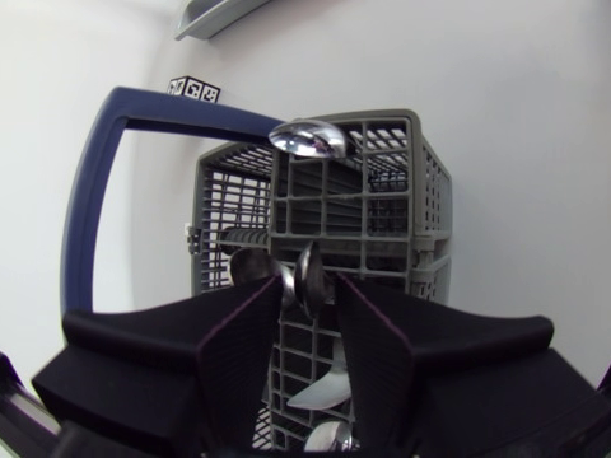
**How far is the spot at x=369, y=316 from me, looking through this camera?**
Depth: 6.9 centimetres.

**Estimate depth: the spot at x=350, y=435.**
Roughly 11.1 centimetres from the viewpoint.

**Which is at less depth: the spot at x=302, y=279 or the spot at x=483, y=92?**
The spot at x=302, y=279 is closest.

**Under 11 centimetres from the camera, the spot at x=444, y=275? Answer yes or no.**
no

